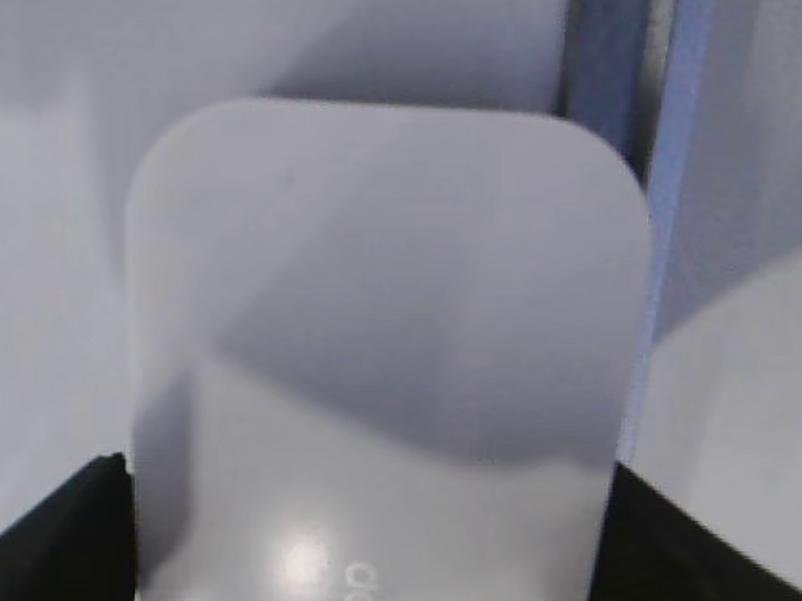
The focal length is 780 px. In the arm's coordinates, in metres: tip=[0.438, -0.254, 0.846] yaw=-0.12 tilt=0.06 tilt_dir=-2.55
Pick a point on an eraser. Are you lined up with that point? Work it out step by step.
Eraser: at (382, 430)
Spot straight below the gripper: (344, 502)
Gap right in the image ≈ 0.005 m
Gap up in the image ≈ 0.023 m
Image right, in the arm's axes = (cos(yaw), sin(yaw)) = (cos(-0.12), sin(-0.12)) = (0.993, -0.120)
Image up, in the arm's axes = (-sin(yaw), cos(yaw)) = (0.120, 0.993)
Move = gap right × image right + gap up × image up = 0.005 × (0.993, -0.120) + 0.023 × (0.120, 0.993) = (0.008, 0.022) m
Target = tip + move = (0.438, -0.254) + (0.008, 0.022) = (0.446, -0.232) m
Length of the move = √(0.008² + 0.022²) = 0.023 m
Lined up (within 0.02 m)? 0.023 ≥ 0.02, so no
